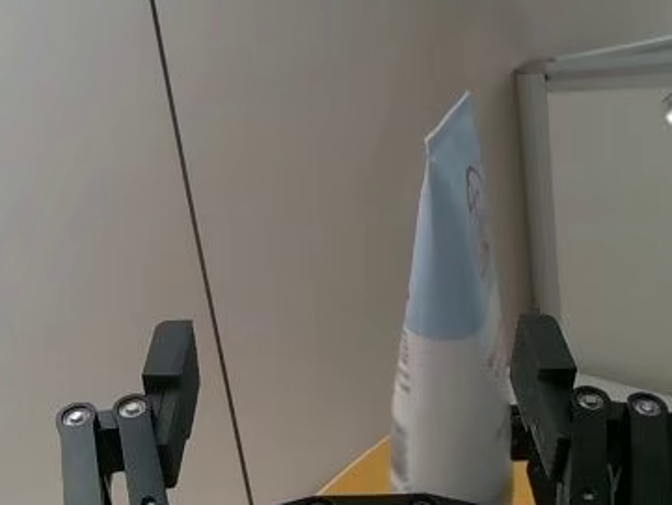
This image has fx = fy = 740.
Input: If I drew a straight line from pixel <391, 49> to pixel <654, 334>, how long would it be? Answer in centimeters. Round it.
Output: 45
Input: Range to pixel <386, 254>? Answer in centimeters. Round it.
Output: 74
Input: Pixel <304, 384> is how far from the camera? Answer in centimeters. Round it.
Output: 69
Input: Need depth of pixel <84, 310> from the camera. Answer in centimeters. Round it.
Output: 51
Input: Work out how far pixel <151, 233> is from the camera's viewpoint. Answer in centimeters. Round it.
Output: 54
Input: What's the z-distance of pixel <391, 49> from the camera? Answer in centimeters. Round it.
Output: 67
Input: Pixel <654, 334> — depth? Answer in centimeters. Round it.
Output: 83
